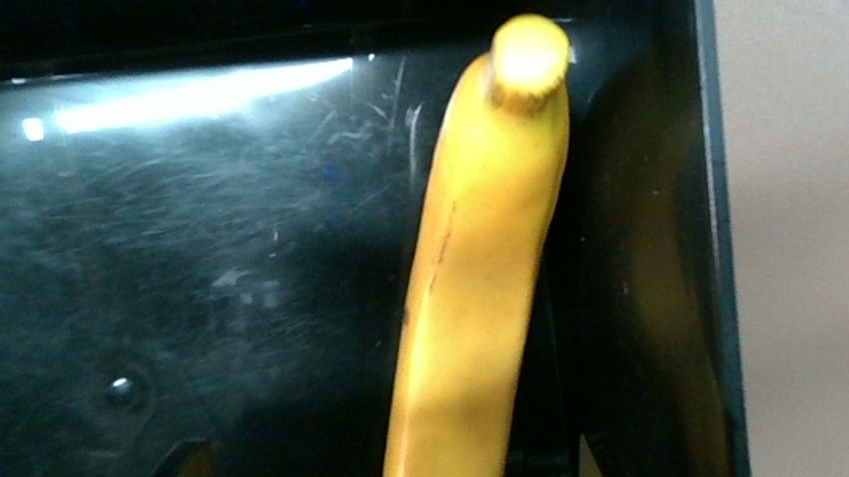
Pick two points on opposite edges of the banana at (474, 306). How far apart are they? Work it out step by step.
Actual size ≈ 3.7 cm
Edges: (407, 294), (529, 317)
Size in the image = √((529 − 407)² + (317 − 294)²) = 124 px
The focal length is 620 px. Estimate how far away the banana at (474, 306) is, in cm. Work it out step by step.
Depth = focal length × actual size / size in the image = 620 × 3.7 / 124 = 18.5 cm
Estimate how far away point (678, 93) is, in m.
0.13
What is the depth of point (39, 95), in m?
0.19
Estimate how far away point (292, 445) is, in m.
0.22
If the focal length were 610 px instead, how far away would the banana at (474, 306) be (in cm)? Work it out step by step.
Depth = focal length × actual size / size in the image = 610 × 3.7 / 124 = 18.2 cm
